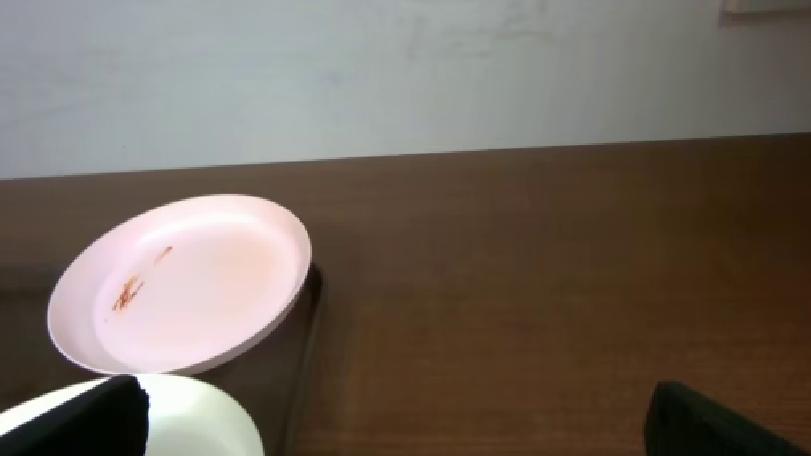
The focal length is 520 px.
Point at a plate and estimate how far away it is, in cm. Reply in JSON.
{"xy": [179, 289], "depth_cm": 39.9}
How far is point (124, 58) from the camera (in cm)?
57.4
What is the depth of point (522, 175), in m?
0.555
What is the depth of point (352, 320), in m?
0.372
